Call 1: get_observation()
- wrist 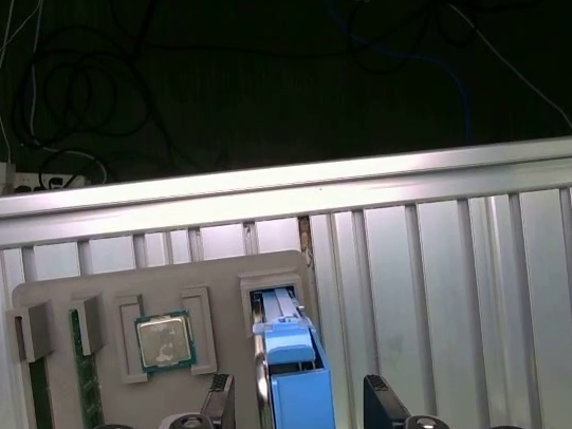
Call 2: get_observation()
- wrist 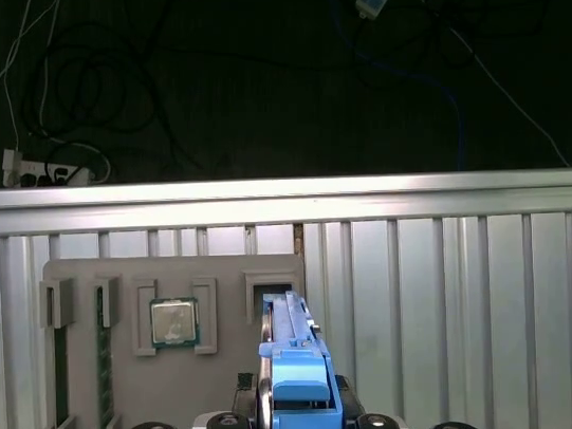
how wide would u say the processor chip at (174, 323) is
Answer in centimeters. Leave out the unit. 3.7
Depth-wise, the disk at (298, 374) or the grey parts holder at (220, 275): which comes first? disk
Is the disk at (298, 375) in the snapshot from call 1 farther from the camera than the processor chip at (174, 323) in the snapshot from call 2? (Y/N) N
